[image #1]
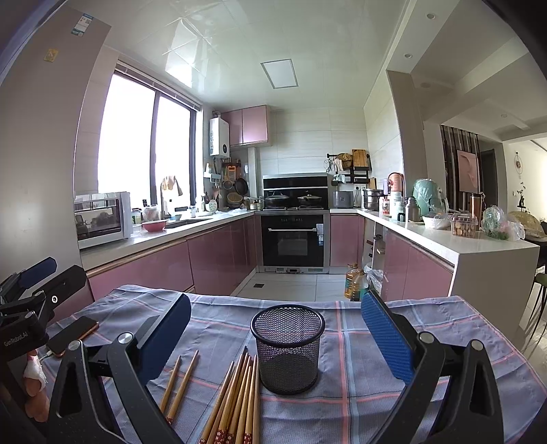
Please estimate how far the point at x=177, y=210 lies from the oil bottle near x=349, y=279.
1.79m.

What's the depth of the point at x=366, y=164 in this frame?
2.57m.

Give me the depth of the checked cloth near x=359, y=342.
0.30m.

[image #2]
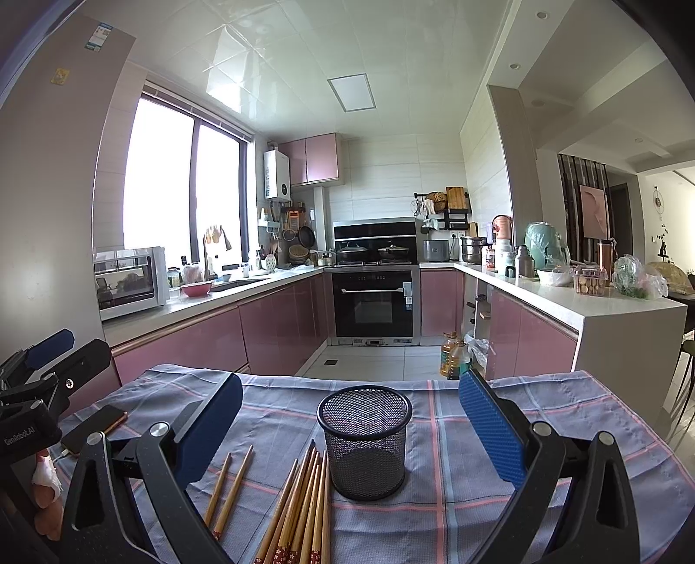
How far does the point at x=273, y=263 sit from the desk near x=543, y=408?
2.43m.

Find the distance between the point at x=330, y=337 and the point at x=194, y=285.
1.66m.

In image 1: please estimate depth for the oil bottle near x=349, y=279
1.80m.

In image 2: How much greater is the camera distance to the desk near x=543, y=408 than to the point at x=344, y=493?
0.08m.

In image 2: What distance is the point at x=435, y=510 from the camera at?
0.18m.

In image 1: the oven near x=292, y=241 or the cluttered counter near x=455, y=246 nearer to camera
The cluttered counter.

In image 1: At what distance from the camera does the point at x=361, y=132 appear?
2.54m.

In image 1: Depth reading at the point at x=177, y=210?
1.95m.

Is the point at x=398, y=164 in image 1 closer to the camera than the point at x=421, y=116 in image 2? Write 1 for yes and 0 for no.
1

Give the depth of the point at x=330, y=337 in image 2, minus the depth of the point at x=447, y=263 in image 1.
2.13m.

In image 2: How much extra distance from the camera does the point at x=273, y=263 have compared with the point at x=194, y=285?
1.30m.

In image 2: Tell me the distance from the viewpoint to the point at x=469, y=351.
1.66m.

